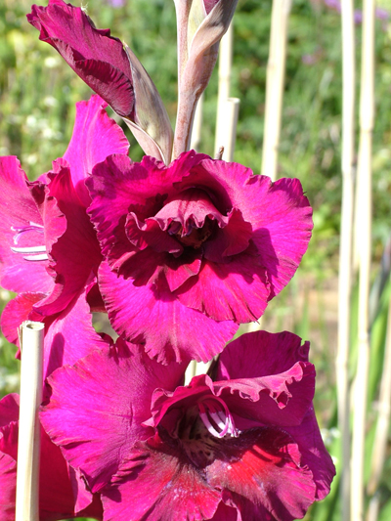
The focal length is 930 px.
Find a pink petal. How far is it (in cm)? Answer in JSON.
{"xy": [104, 407], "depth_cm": 35.9}
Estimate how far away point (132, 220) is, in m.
0.339
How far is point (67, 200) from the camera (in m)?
0.362
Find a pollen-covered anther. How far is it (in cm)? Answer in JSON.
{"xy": [217, 417], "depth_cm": 37.7}
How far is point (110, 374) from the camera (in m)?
0.359
